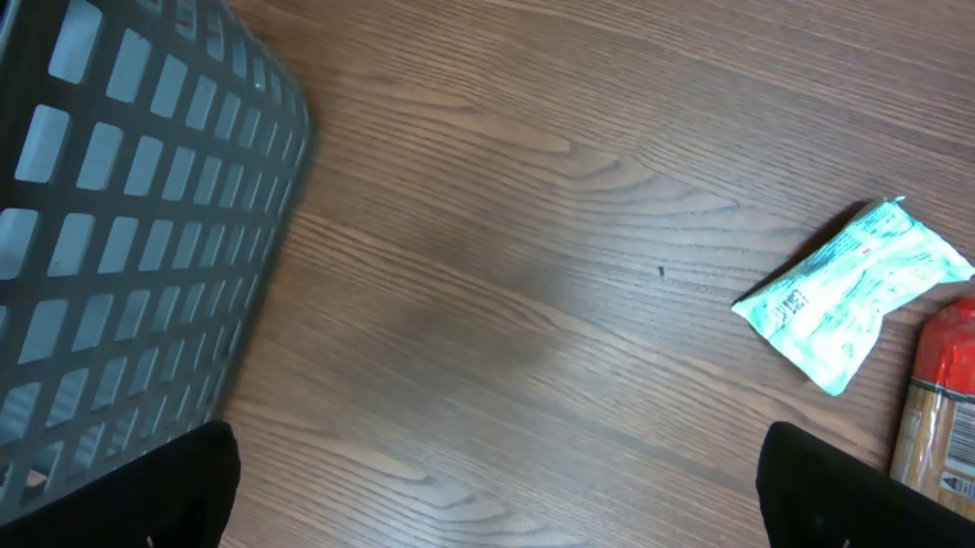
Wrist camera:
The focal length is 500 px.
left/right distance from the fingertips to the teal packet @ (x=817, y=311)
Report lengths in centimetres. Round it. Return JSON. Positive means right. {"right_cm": 23}
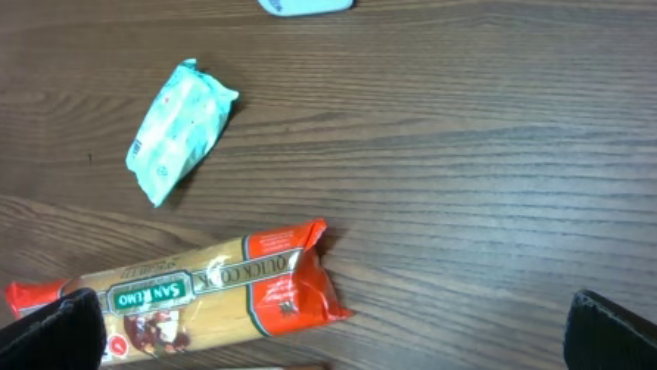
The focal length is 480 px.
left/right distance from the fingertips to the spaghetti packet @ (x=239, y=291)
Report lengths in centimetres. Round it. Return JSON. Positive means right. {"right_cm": -7}
